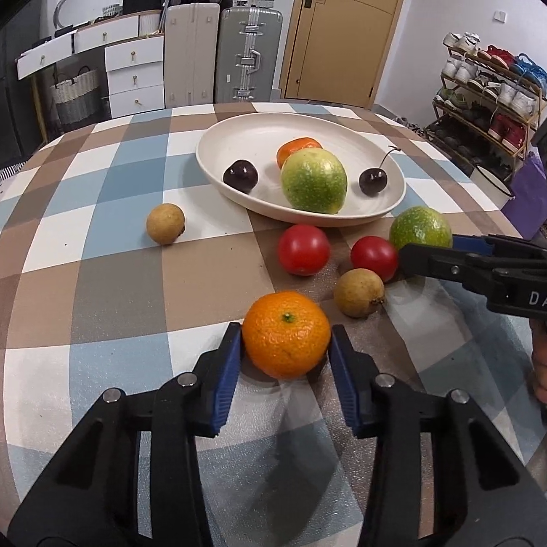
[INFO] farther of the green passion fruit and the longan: the green passion fruit
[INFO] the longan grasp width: 3 cm
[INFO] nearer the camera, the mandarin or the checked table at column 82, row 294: the mandarin
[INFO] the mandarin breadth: 4 cm
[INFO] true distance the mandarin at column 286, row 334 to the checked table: 15 cm
